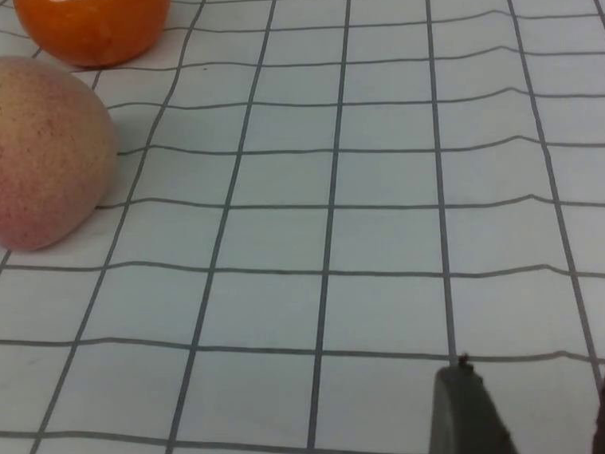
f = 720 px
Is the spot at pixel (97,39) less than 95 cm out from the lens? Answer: Yep
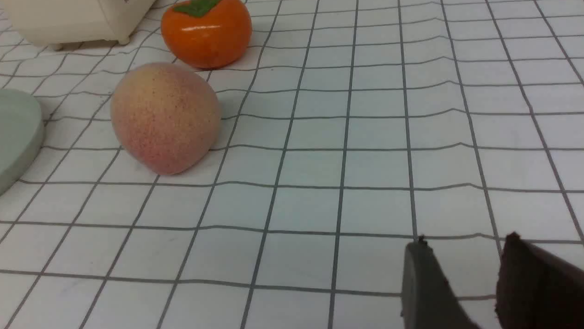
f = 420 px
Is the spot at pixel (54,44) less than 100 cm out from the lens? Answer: Yep
